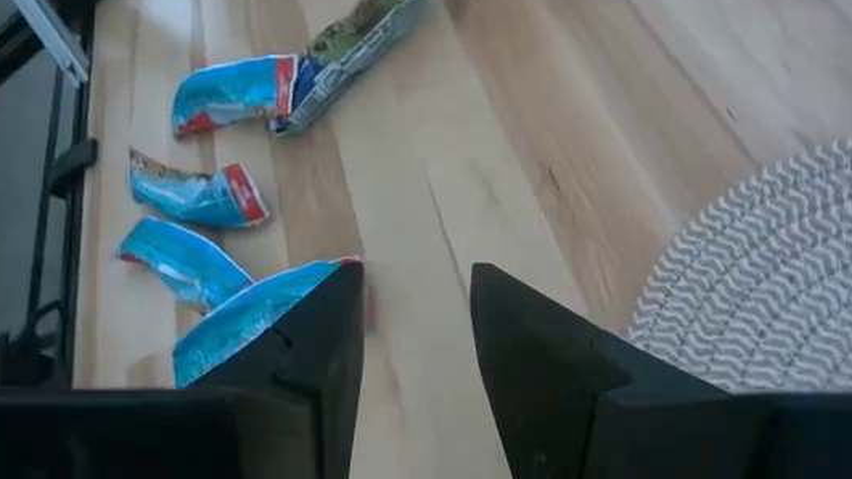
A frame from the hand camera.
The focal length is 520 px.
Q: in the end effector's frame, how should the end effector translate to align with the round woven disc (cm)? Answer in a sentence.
I'd say 11.5 cm to the right and 4.0 cm down.
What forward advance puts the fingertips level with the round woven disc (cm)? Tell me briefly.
Around 4.7 cm to go.
